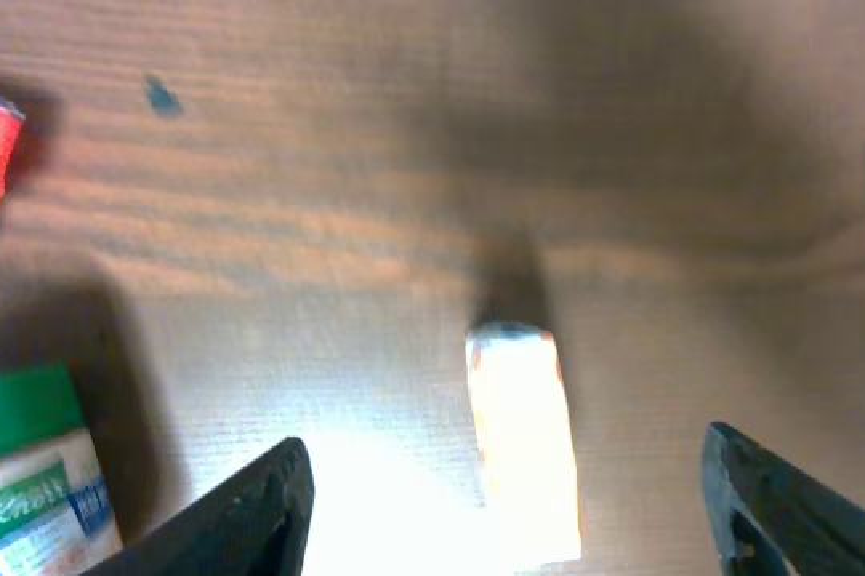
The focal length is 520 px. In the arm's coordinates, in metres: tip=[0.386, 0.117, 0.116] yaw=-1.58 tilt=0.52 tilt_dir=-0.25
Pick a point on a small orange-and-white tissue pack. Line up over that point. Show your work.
Small orange-and-white tissue pack: at (516, 383)
Where the gripper would land: (454, 391)
Error right in the picture ~ 0.016 m
Error up in the picture ~ 0.009 m
Picture right, in the arm's axes = (cos(yaw), sin(yaw)) = (cos(-1.58), sin(-1.58)) = (-0.009, -1.000)
Picture up, in the arm's axes = (-sin(yaw), cos(yaw)) = (1.000, -0.009)
Move = error right * picture right + error up * picture up = 0.016 * (-0.009, -1.000) + 0.009 * (1.000, -0.009) = (0.009, -0.016) m
Goal = tip + move = (0.386, 0.117) + (0.009, -0.016) = (0.395, 0.101) m
Distance to move = sqrt(0.009**2 + (-0.016)**2) = 0.018 m
Already lined up (within 0.02 m)? 0.018 < 0.02, so yes
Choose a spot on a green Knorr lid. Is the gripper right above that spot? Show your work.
Green Knorr lid: at (31, 394)
Where the gripper would land: (454, 391)
Error right in the picture ~ -0.138 m
Error up in the picture ~ 0.004 m
Picture right, in the arm's axes = (cos(yaw), sin(yaw)) = (cos(-1.58), sin(-1.58)) = (-0.009, -1.000)
Picture up, in the arm's axes = (-sin(yaw), cos(yaw)) = (1.000, -0.009)
Move = error right * picture right + error up * picture up = -0.138 * (-0.009, -1.000) + 0.004 * (1.000, -0.009) = (0.005, 0.138) m
Goal = tip + move = (0.386, 0.117) + (0.005, 0.138) = (0.391, 0.255) m
Distance to move = sqrt(0.005**2 + 0.138**2) = 0.138 m
Lined up (within 0.02 m)? 0.138 >= 0.02, so no
